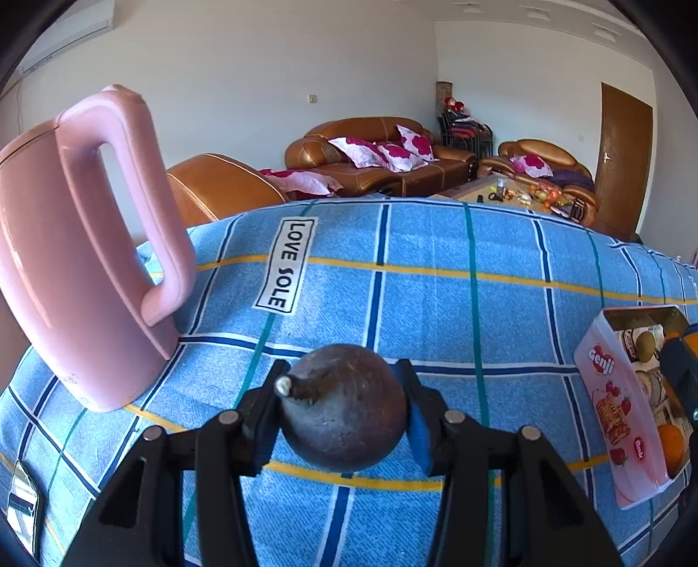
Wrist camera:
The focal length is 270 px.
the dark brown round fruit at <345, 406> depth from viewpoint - 7.8 centimetres
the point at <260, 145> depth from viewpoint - 187.1 centimetres
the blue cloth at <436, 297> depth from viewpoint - 19.2 centimetres
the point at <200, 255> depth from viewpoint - 25.0 centimetres
